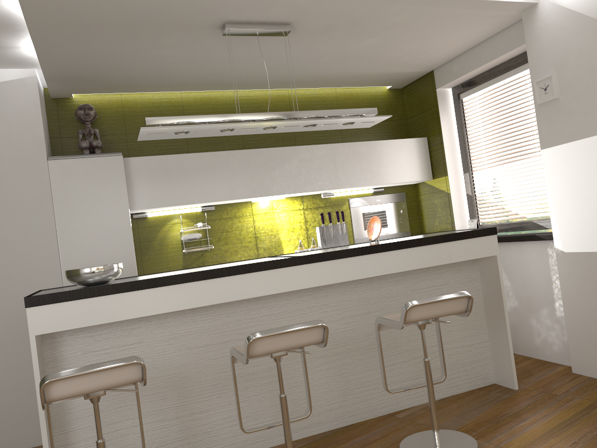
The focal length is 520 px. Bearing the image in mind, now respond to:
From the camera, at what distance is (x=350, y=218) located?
5.23 metres

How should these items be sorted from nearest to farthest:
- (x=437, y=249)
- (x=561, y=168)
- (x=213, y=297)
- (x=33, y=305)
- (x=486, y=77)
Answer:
(x=33, y=305) < (x=213, y=297) < (x=437, y=249) < (x=561, y=168) < (x=486, y=77)

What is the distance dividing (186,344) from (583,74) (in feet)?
10.0

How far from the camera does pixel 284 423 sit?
2.54m

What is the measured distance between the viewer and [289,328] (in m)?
2.35

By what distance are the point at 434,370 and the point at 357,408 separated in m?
0.63

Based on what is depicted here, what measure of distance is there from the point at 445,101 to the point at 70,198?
11.5ft

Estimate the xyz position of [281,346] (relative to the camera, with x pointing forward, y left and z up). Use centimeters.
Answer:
(239, 8, -57)

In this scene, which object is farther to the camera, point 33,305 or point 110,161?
point 110,161

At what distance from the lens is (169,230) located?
4.60 m

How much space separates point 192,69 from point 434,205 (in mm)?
2725

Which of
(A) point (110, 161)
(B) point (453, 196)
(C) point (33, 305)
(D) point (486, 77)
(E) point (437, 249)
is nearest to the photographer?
(C) point (33, 305)

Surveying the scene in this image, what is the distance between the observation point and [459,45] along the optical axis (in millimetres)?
4382

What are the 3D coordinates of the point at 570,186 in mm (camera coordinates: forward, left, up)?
(3598, -1893, 262)

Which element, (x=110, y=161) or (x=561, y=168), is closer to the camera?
(x=561, y=168)

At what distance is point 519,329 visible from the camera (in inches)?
172

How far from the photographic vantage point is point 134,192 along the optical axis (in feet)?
13.8

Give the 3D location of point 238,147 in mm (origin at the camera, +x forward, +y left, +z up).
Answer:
(4868, 568, 716)

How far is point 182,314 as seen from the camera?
3019 millimetres

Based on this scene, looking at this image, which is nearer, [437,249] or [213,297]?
[213,297]

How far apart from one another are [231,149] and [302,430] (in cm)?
265

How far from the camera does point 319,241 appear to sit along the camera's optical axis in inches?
195

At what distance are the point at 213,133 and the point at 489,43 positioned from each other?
8.25 feet
